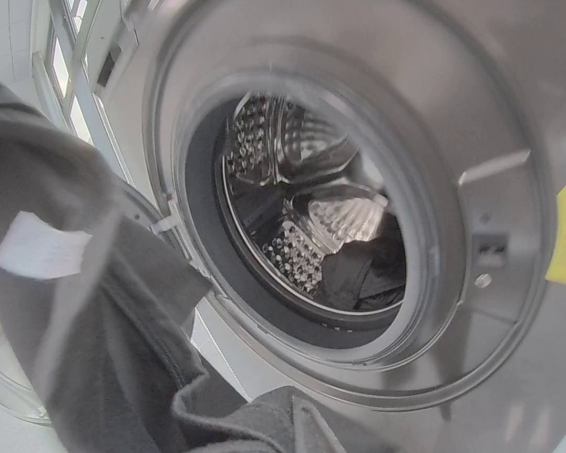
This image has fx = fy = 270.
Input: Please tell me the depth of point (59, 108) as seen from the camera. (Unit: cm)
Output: Roughly 274.7 centimeters from the viewpoint.
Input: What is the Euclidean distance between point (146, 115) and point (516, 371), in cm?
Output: Straight line: 45.2 centimeters.
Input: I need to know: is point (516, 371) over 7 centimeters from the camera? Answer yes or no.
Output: Yes.
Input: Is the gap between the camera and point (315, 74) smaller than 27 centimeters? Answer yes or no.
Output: Yes.
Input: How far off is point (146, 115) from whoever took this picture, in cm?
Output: Estimated at 31.4 centimeters.
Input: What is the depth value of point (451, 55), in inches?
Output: It's 4.4 inches away.
